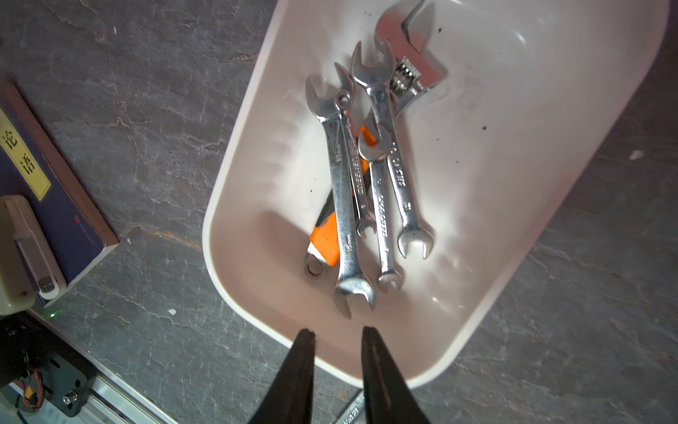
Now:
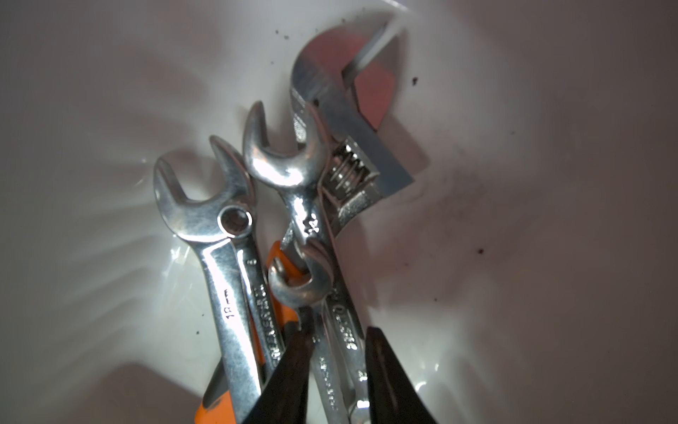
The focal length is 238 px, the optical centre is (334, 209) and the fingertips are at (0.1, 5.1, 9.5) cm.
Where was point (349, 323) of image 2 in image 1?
[401, 170]
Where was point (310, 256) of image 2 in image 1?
[380, 129]
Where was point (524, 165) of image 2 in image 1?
[507, 72]
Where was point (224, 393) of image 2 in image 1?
[330, 214]
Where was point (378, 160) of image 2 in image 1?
[420, 67]
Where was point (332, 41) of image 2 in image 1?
[395, 11]
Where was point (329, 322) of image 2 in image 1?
[390, 169]
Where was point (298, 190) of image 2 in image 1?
[376, 87]
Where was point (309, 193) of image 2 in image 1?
[382, 88]
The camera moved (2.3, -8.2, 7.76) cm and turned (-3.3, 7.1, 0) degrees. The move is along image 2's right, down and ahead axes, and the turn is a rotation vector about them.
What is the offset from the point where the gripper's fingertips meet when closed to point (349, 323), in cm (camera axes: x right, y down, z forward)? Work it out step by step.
Same point in image 1: (401, 170)
Lens distortion: small, but non-square pixels can throw off triangulation
Estimated depth ≈ 9.2 cm
Right of the camera ≈ 0.6 cm
Down from the camera ≈ 4.1 cm
Offset = (right, down, depth) - fingertips = (0.6, 4.1, 9.2) - (0.1, 5.1, 9.5) = (0.5, -1.0, -0.3) cm
Is that point where the fingertips would close? yes
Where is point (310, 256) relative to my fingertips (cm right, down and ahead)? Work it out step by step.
Same point in image 1: (380, 129)
Lens distortion: small, but non-square pixels can throw off triangulation
Estimated depth ≈ 8.2 cm
Right of the camera = (x - centre x) * depth / focal length = (310 - 334) * 8.2 / 238 = -0.8 cm
Down from the camera = (y - centre y) * depth / focal length = (256 - 209) * 8.2 / 238 = 1.6 cm
Offset = (right, down, depth) - fingertips = (-0.8, 1.6, 8.2) - (0.1, 5.1, 9.5) = (-0.9, -3.5, -1.3) cm
Is that point where the fingertips would close? no
